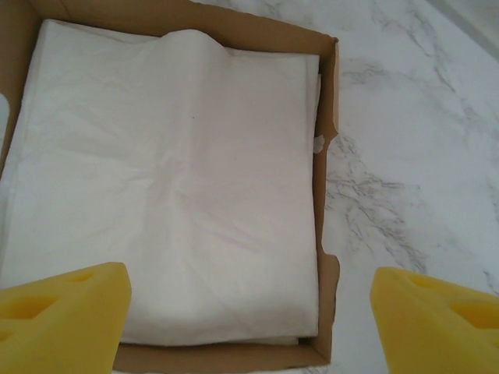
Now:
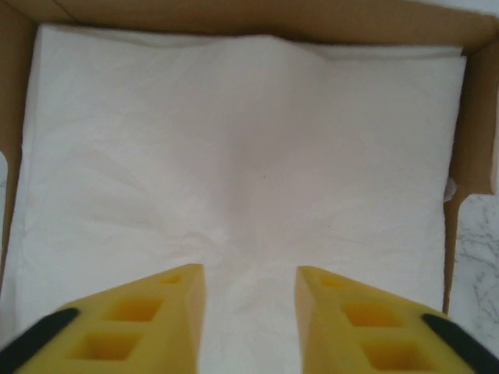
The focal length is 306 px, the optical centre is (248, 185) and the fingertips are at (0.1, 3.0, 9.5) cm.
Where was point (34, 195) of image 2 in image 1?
[31, 133]
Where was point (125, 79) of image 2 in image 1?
[106, 61]
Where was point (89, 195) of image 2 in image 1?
[74, 135]
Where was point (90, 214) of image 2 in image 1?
[74, 148]
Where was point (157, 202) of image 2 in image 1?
[125, 142]
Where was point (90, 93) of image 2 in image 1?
[79, 67]
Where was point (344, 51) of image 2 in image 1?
[243, 52]
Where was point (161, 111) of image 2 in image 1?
[130, 83]
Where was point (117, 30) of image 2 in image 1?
[100, 29]
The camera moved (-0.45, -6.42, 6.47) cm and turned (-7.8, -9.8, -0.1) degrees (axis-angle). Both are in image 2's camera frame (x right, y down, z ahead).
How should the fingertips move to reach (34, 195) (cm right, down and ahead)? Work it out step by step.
Match in image 1: (31, 133)
Lens distortion: small
Corrected for the turn = (31, 133) rotated by (7.8, 9.8, 0.1) degrees = (97, 96)
Shift in y = 96 - 195 = -99 px
Pixels from centre = 96 - 185 = -89 px
Depth = (focal length · move down - pixels from centre · move ahead) / shift = (306 · (-6.42) - (-89) · 6.47) / (-99) = (-1964.52 - (-575.83)) / (-99) = -1388.69 / (-99) = 14.0 cm
Right of the camera = (x - centre x) · depth / focal length = (34 - 248) · 14.0 / 306 = -9.8 cm
Down from the camera = (y - centre y) · depth / focal length = (195 - 185) · 14.0 / 306 = 0.5 cm
From the fingertips = (right, down, depth) - fingertips = (-9.8, 0.5, 14.0) - (0.1, 3.0, 9.5) = (-9.9, -2.5, 4.5) cm
Between the fingers? no
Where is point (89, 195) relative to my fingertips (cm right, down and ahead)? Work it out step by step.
Match in image 1: (74, 135)
Lens distortion: small
Corrected for the turn = (74, 135) rotated by (7.8, 9.8, 0.1) degrees = (134, 96)
Shift in y = 96 - 195 = -99 px
Pixels from centre = 96 - 185 = -89 px
Depth = (focal length · move down - pixels from centre · move ahead) / shift = (306 · (-6.42) - (-89) · 6.47) / (-99) = (-1964.52 - (-575.83)) / (-99) = -1388.69 / (-99) = 14.0 cm
Right of the camera = (x - centre x) · depth / focal length = (89 - 248) · 14.0 / 306 = -7.3 cm
Down from the camera = (y - centre y) · depth / focal length = (195 - 185) · 14.0 / 306 = 0.5 cm
From the fingertips = (right, down, depth) - fingertips = (-7.3, 0.5, 14.0) - (0.1, 3.0, 9.5) = (-7.4, -2.5, 4.5) cm
Between the fingers? no
